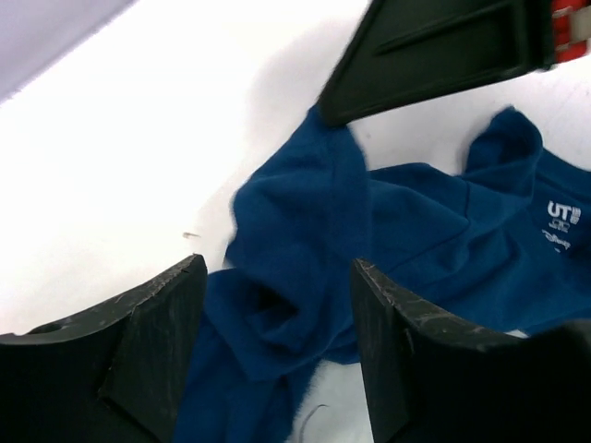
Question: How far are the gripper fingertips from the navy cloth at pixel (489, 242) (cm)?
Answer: approx. 16.9cm

